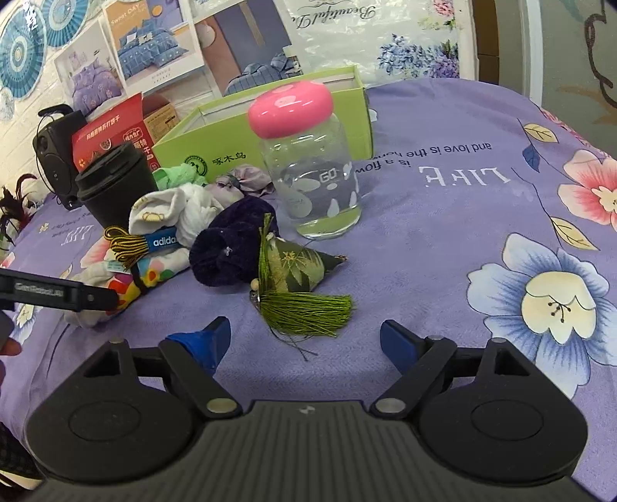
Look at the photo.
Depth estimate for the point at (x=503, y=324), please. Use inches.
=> 5.5
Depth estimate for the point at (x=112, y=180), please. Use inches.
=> 8.4
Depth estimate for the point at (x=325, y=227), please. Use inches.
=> 9.8
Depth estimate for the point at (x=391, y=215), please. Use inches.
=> 9.8
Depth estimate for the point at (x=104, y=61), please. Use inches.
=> 16.6
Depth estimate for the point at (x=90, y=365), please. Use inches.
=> 2.5
